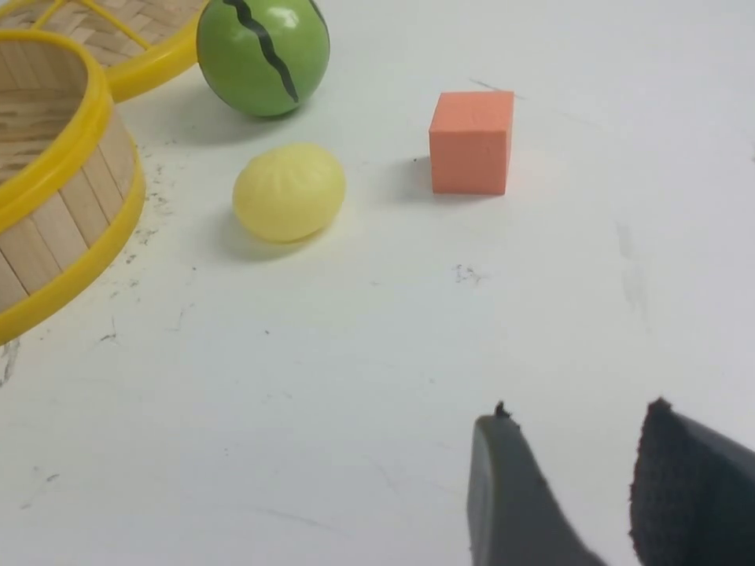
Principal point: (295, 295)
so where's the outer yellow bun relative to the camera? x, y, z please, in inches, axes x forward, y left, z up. (12.2, 0.1, 1.9)
